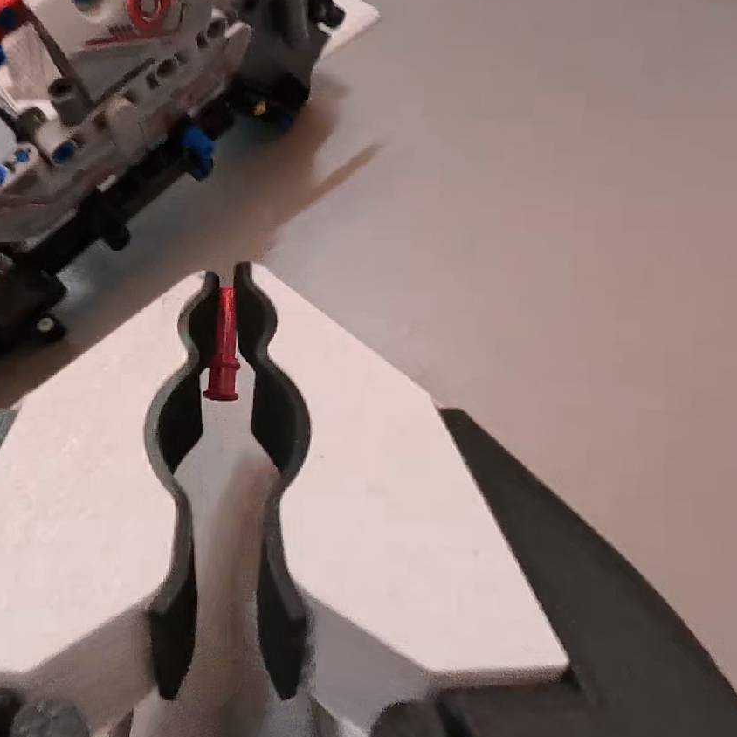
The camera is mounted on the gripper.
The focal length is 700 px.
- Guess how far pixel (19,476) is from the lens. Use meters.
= 0.077
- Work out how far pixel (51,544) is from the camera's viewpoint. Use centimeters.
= 7.1
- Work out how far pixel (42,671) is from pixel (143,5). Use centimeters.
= 13.6
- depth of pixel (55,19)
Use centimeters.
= 13.1
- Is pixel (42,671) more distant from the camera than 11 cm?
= No.
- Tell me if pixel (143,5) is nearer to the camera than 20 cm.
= Yes.
